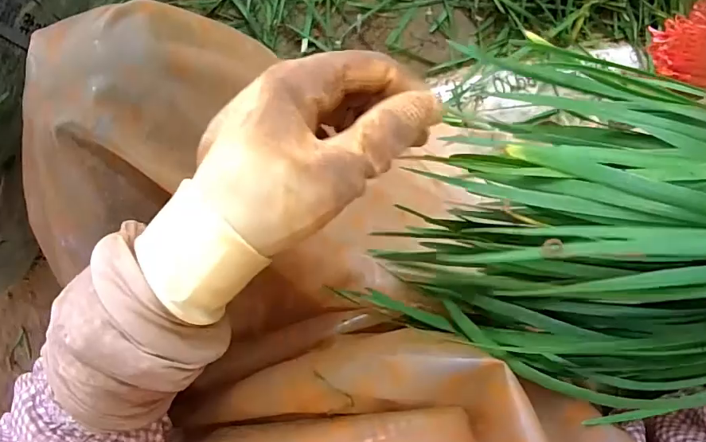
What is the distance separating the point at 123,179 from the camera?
23.5cm

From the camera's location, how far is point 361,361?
226mm

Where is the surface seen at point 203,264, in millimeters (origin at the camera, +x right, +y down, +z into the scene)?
(-56, 16, 178)

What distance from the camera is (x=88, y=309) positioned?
0.605ft

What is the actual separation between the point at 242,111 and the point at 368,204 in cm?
18.0

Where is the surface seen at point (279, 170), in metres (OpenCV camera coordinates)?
(-0.028, -0.019, 0.181)

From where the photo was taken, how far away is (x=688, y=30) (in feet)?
1.62

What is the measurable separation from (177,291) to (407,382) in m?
0.12

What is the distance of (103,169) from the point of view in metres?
0.23

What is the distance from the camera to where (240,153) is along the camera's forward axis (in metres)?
0.19

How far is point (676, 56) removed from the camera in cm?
48.7

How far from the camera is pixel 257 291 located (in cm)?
29.5

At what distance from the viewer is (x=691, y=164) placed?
0.16m

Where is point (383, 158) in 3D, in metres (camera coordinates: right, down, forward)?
(0.012, -0.025, 0.197)
